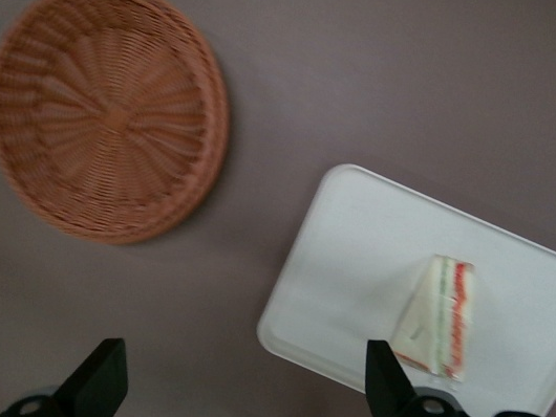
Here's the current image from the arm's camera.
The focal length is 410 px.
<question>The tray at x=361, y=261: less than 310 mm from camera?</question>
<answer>nope</answer>
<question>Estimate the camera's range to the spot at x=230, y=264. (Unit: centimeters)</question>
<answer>about 52.6 cm</answer>
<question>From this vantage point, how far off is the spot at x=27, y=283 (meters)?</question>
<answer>about 0.559 m</answer>
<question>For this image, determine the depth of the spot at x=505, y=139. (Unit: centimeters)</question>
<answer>about 47.1 cm</answer>
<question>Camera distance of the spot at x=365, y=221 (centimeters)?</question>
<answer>about 49.8 cm</answer>
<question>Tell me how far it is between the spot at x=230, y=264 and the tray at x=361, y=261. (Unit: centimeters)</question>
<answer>about 16.7 cm</answer>
